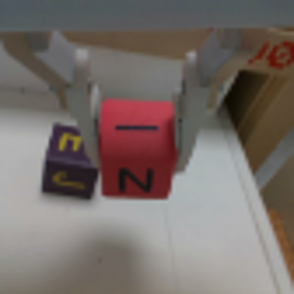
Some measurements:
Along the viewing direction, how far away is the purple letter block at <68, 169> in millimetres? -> 236
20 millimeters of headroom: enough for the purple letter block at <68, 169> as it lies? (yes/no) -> No.
